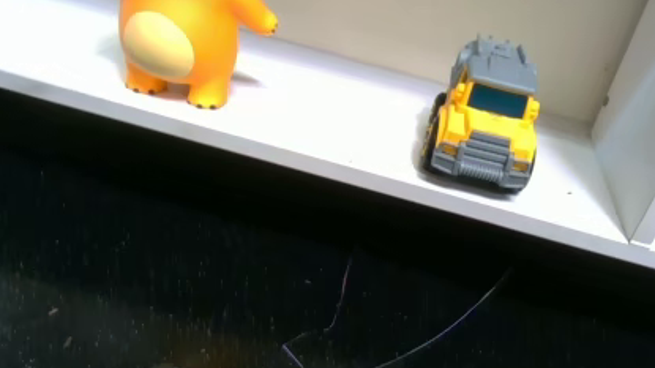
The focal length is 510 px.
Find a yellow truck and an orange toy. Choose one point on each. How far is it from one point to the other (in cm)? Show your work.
Yellow truck: at (482, 130), depth: about 27.8 cm
Orange toy: at (190, 0), depth: about 28.6 cm
Offset in the image plane: about 17.9 cm
Depth offset = 28.6 - 27.8 = 0.8 cm
Straight-line distance = sqrt(offset in the image plane^2 + depth offset^2) = sqrt(17.9^2 + 0.8^2) = 17.9 cm
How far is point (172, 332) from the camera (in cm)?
29.0
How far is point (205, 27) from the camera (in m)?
0.291
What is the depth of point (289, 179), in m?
0.448
